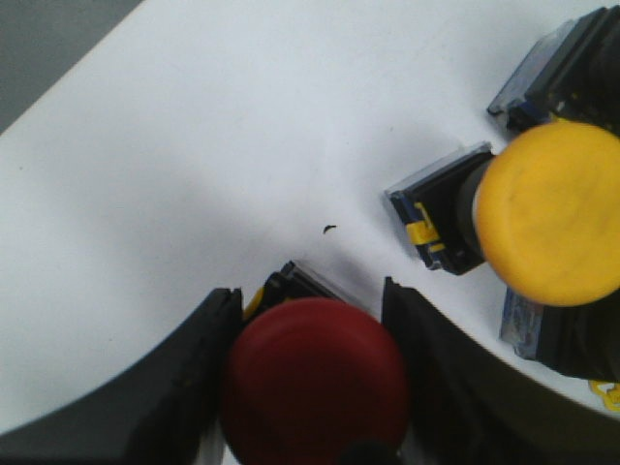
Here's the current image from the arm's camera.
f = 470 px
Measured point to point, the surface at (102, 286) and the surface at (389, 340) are 11 centimetres apart.
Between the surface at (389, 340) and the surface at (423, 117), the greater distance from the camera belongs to the surface at (423, 117).
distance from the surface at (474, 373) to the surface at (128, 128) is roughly 13 centimetres
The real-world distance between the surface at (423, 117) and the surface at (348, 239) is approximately 5 centimetres.
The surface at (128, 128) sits 16 centimetres from the camera.
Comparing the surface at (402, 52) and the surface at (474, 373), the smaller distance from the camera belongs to the surface at (474, 373).
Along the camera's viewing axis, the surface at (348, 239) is 17 centimetres out.
